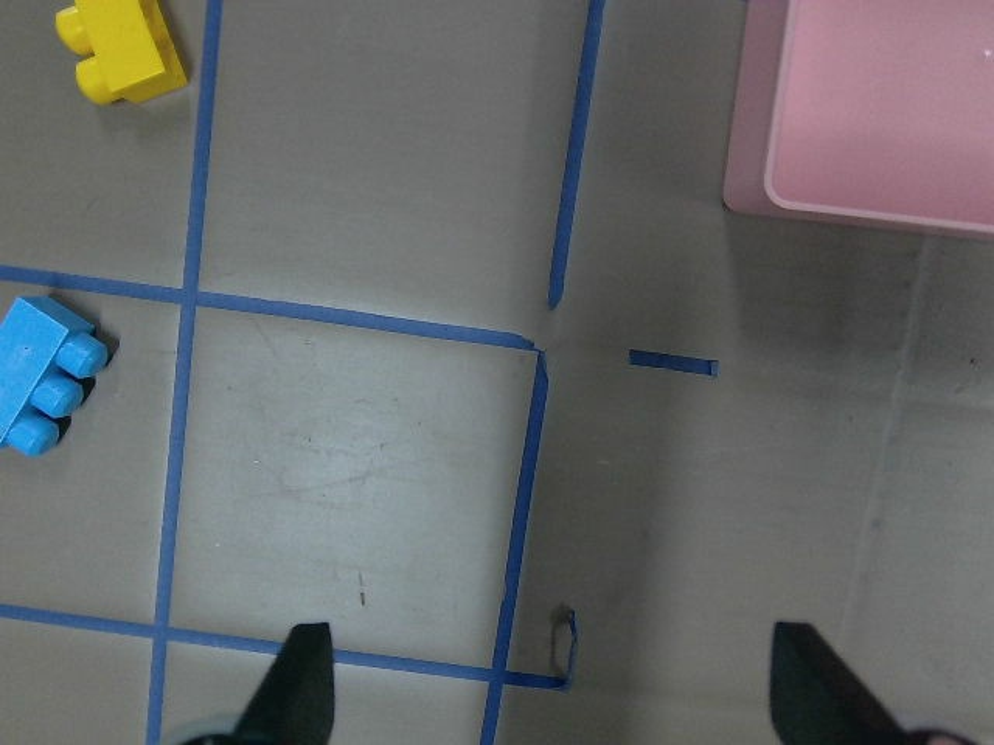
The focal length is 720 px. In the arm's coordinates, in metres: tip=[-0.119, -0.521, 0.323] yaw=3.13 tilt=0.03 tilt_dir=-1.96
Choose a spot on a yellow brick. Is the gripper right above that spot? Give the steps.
Yellow brick: pixel (123, 51)
Going straight down, the gripper lands at: (517, 419)
Offset right in the picture ≈ -0.234 m
Offset up in the picture ≈ 0.234 m
Picture right, in the arm's axes = (cos(yaw), sin(yaw)) = (cos(3.13), sin(3.13)) = (-1.000, 0.012)
Picture up, in the arm's axes = (-sin(yaw), cos(yaw)) = (-0.012, -1.000)
Move = offset right × picture right + offset up × picture up = -0.234 × (-1.000, 0.012) + 0.234 × (-0.012, -1.000) = (0.231, -0.237) m
Goal = tip + move = (-0.119, -0.521) + (0.231, -0.237) = (0.112, -0.758) m
Length of the move = √(0.231² + (-0.237)²) = 0.331 m
Lined up (within 0.02 m)? 0.331 ≥ 0.02, so no
